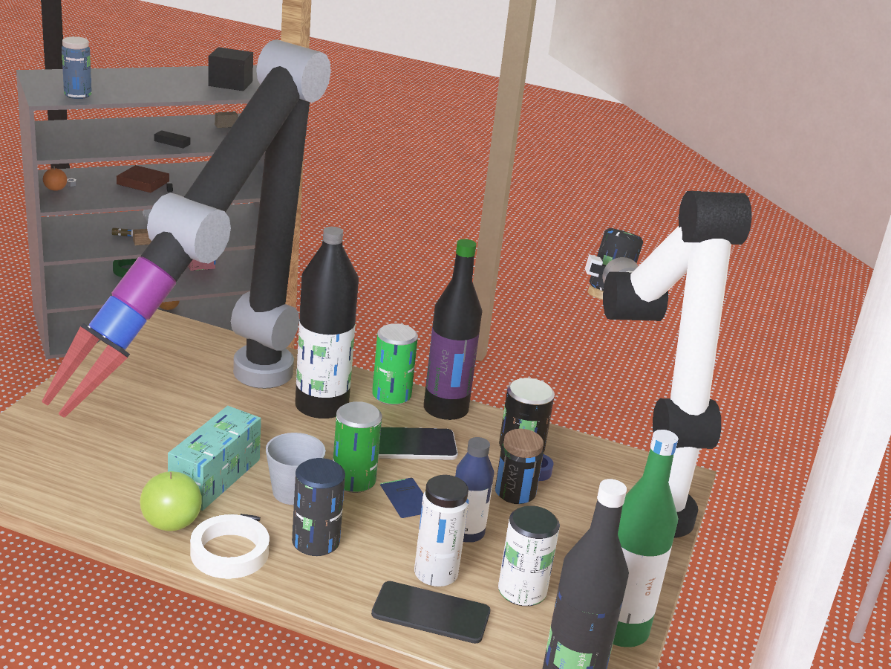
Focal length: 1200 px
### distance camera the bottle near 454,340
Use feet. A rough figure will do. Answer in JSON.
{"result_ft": 6}

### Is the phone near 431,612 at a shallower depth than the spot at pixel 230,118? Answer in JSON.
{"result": true}

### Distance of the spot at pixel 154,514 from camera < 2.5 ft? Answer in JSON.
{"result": false}

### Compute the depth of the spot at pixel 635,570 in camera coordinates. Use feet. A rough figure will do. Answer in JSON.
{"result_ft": 5}

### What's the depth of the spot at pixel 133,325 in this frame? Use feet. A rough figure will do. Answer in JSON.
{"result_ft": 5}

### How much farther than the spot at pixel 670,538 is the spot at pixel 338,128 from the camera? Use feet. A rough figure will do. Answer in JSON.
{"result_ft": 12}

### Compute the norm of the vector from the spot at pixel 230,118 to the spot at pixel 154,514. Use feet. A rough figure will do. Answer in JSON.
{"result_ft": 7}

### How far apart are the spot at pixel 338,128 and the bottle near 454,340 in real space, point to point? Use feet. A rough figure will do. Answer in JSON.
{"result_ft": 12}

